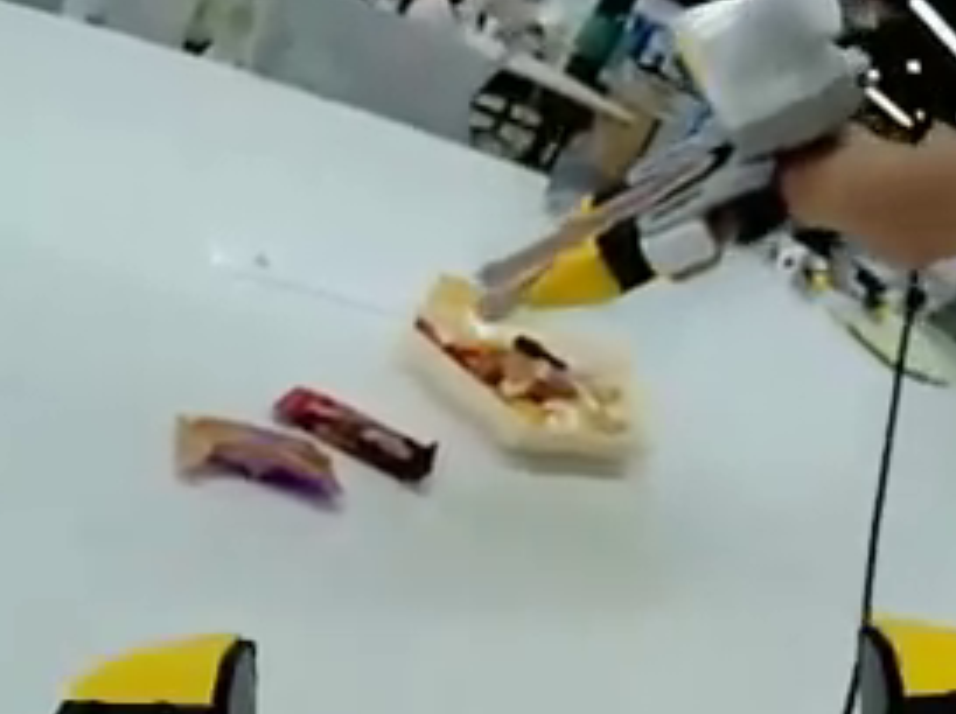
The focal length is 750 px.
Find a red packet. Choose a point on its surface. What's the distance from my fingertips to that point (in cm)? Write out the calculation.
Where the fingertips would meet: pixel (528, 580), depth ≈ 12.4 cm
Red packet: pixel (358, 435), depth ≈ 40.3 cm
Ahead = object depth - fingertip depth = 40.3 - 12.4 = 27.9 cm
Right of the fingertips ≈ -10.1 cm
Down from the fingertips ≈ 2.9 cm
Straight-line distance = √(ahead² + right² + down²) = √(27.9² + (-10.1)² + 2.9²) = 29.8 cm
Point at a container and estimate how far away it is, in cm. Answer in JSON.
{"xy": [527, 386], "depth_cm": 53.3}
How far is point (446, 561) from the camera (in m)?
0.36
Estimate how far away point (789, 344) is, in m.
1.09
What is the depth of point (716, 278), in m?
1.25
